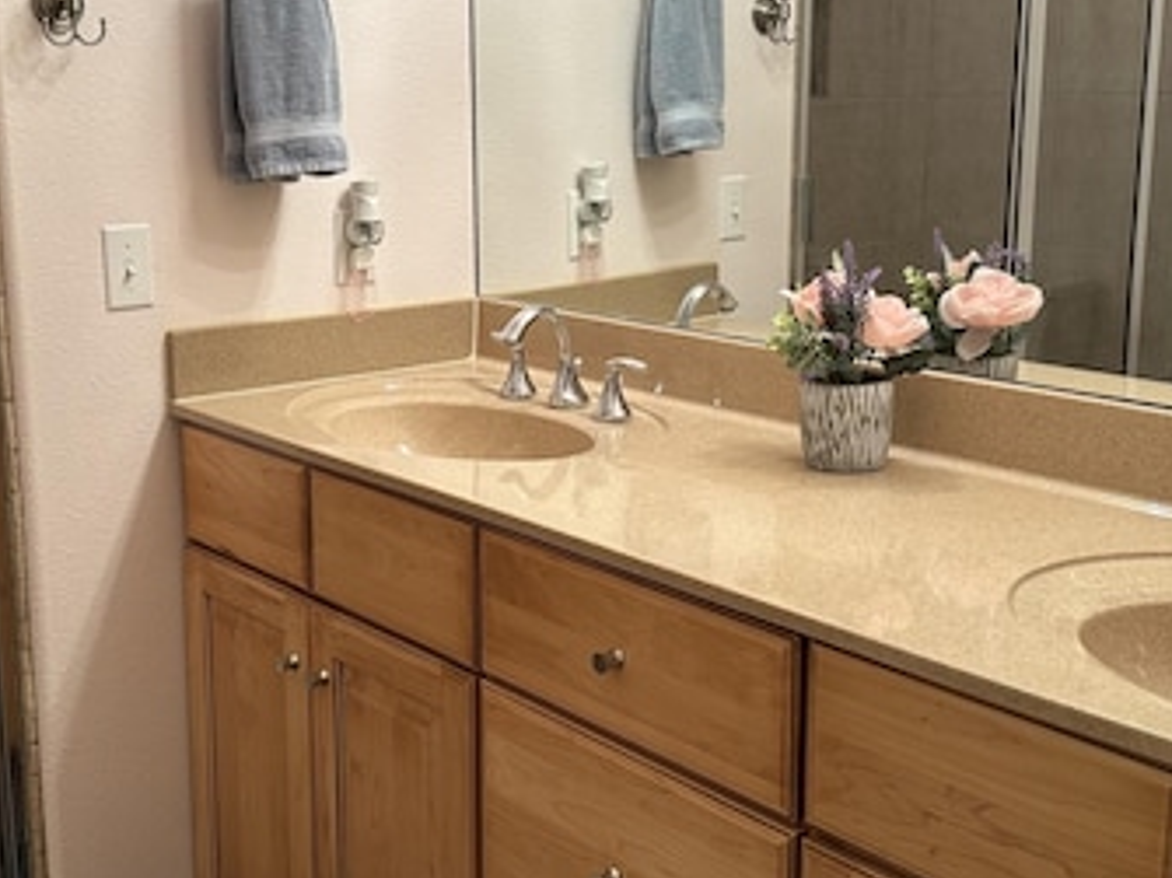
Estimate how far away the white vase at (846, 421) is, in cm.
183.2
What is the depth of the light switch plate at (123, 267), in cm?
213.9
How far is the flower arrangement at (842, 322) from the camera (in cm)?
182.0
